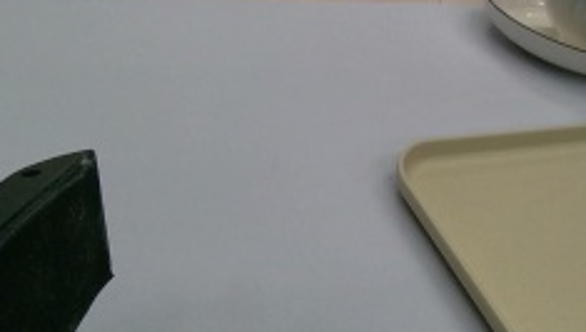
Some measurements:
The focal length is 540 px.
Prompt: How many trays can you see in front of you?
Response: I can see one tray.

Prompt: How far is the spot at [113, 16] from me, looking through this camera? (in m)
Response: 0.39

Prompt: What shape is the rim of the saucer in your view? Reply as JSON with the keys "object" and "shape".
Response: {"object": "saucer", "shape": "round"}

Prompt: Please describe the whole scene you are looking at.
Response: I see a plain, pale bluish-grey surface with a cream tray partly in view on the right. Part of a white dish with a dark line around its rim shows in the top right corner, with something pale on it. A dark piece that looks like part of my gripper is at the lower left.

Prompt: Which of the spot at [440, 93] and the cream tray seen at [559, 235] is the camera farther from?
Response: spot at [440, 93]

